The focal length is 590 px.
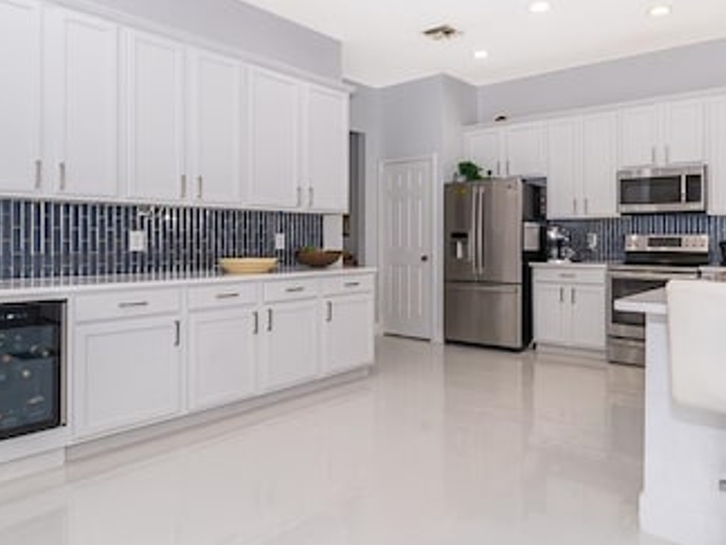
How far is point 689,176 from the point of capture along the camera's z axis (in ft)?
16.1

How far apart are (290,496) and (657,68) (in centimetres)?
511

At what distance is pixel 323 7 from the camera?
178 inches

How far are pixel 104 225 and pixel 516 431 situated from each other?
9.25ft

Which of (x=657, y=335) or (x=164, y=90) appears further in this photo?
(x=164, y=90)

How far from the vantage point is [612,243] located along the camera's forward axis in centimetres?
572

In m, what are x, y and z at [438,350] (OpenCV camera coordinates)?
(0.80, 0.80, 5.96)

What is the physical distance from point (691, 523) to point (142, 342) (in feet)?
9.02

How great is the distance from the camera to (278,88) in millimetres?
4468

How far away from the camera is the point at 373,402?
407cm

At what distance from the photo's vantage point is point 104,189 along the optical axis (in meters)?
3.61

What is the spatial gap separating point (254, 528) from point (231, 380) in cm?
151

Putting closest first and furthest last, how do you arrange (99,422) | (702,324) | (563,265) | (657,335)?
(702,324)
(657,335)
(99,422)
(563,265)

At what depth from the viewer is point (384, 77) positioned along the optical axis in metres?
6.44

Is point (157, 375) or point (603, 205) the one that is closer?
point (157, 375)

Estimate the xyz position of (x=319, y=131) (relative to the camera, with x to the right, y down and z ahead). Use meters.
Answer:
(-0.32, -1.13, 4.79)

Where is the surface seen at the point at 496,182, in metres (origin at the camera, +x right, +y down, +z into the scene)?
(1.36, -0.89, 5.78)

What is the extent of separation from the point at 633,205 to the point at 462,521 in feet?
13.0

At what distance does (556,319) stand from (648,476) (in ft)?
11.4

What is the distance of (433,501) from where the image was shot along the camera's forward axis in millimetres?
2512

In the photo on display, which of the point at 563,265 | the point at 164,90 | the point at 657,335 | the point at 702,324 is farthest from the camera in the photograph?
the point at 563,265

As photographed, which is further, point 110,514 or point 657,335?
point 110,514

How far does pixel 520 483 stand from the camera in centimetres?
267
